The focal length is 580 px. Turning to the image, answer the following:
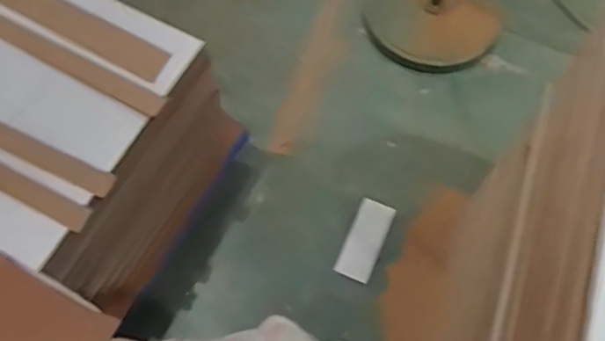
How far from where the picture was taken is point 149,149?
111.8 cm

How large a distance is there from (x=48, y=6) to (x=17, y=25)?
0.104 m

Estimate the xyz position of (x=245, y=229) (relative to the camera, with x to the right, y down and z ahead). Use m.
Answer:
(-0.146, 0.153, 1.486)

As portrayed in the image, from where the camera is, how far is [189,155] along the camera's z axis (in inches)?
49.62

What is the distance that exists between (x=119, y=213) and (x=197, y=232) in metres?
0.337

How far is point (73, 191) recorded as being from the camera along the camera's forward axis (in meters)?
1.018

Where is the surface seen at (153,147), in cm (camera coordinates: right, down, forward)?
(-29.0, -4.5, 112.3)

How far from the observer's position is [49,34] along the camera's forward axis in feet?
3.850

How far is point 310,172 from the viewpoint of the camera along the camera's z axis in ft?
5.117

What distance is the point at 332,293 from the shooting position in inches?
54.58

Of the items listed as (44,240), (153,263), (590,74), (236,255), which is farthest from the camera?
(236,255)

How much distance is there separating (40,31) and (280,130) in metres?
0.672

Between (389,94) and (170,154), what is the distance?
0.751 meters

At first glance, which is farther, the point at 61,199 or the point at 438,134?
the point at 438,134

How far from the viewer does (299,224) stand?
149.3 cm

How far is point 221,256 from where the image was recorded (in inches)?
57.21

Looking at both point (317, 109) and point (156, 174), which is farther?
point (317, 109)

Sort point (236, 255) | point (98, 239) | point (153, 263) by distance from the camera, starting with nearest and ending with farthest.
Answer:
point (98, 239) → point (153, 263) → point (236, 255)

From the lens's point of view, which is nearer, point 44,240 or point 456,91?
point 44,240

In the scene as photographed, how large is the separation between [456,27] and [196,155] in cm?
89.2

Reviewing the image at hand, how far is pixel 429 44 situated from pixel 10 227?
1.250m

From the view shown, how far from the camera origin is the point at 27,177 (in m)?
1.024

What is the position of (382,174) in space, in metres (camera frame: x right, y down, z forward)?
(0.217, 0.011, 1.553)
